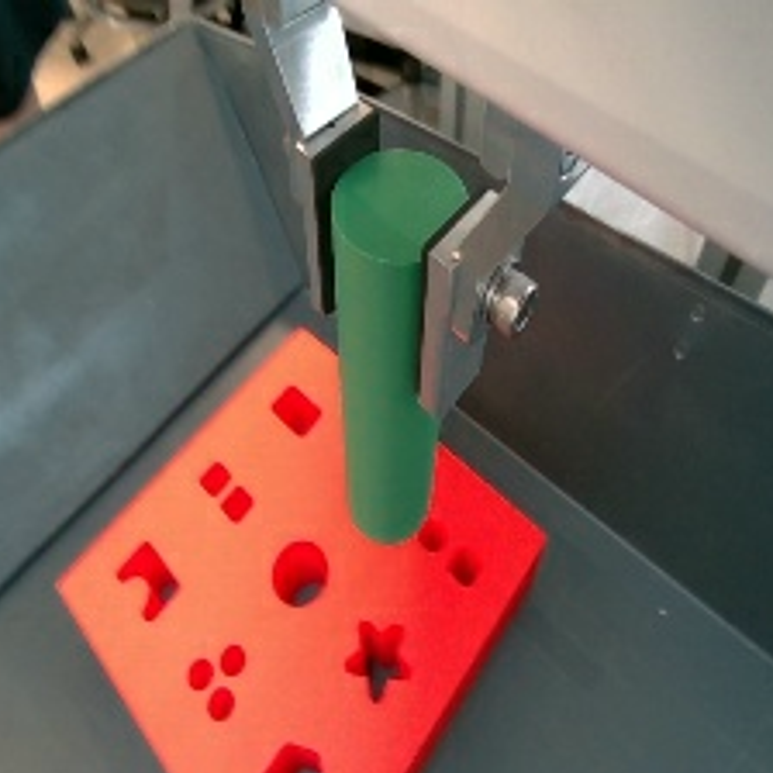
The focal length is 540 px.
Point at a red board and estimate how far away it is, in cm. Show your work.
Position in the image: (267, 650)
Edges: (145, 490), (432, 745)
Size in the image = √((432 − 145)² + (745 − 490)²) = 384 px
Physical size ≈ 23.2 cm
Depth = focal length × physical size / size in the image = 540 × 23.2 / 384 = 32.6 cm
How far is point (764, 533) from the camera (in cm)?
32.0
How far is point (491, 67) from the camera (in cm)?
7.9
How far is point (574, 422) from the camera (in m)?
0.384
